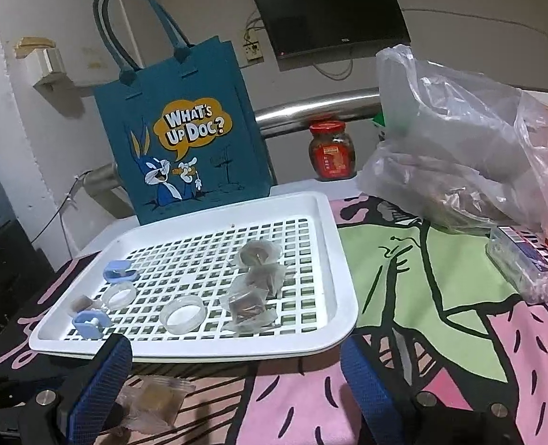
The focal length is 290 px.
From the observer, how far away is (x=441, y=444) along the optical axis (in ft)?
0.162

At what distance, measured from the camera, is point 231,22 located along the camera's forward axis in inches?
51.86

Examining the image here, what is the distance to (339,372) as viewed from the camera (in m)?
0.171

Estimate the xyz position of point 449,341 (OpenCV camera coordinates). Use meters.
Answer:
(0.126, 0.077, 0.166)

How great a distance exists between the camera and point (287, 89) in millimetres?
1483

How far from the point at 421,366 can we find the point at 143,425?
0.189m

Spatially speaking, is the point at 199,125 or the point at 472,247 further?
the point at 199,125

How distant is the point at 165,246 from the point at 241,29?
1.452 m

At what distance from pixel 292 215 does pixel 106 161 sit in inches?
23.08

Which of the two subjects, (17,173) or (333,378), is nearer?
(333,378)

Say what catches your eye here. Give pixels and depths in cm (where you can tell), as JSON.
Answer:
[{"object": "red-lidded jar", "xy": [332, 149], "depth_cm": 49.0}, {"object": "clear plastic bag", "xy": [464, 142]}]

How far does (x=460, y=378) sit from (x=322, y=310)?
0.117m

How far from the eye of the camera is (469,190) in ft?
0.842

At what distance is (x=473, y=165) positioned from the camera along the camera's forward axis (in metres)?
0.265

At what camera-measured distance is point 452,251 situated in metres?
0.251

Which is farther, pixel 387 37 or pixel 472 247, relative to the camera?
pixel 387 37

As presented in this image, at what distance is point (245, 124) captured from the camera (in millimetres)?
450

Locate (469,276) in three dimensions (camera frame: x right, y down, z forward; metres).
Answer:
(0.175, 0.040, 0.213)
